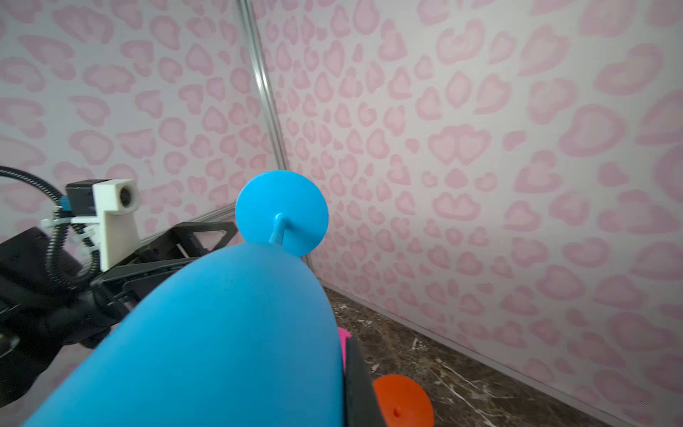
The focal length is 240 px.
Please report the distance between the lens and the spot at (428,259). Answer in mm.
about 640 millimeters

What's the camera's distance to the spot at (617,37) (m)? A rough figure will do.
about 0.32 meters

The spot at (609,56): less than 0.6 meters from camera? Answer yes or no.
yes

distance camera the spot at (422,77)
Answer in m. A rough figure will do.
about 0.50 meters

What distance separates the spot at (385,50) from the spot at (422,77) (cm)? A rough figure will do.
about 11 centimeters

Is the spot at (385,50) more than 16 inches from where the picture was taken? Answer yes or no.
yes

